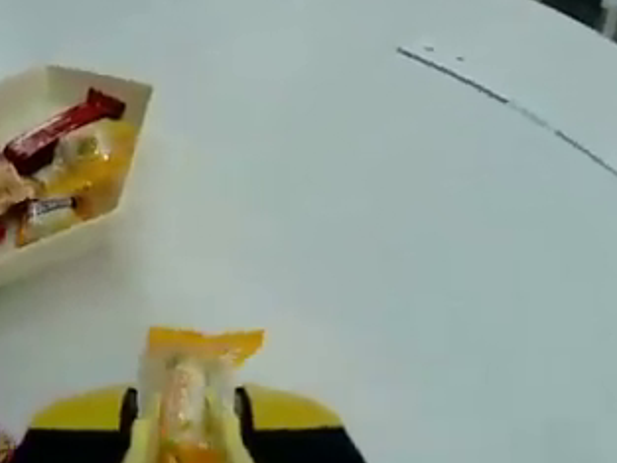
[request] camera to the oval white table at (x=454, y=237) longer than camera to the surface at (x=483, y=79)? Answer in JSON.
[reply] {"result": false}
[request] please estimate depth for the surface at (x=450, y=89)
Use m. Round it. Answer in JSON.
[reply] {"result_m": 0.35}
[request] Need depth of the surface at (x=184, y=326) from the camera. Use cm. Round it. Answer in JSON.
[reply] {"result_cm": 17}
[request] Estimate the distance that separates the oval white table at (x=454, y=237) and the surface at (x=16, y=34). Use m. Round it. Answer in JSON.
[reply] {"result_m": 0.56}
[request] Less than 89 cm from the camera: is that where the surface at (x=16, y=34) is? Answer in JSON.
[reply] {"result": true}
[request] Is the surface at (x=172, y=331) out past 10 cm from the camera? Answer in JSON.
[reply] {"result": true}
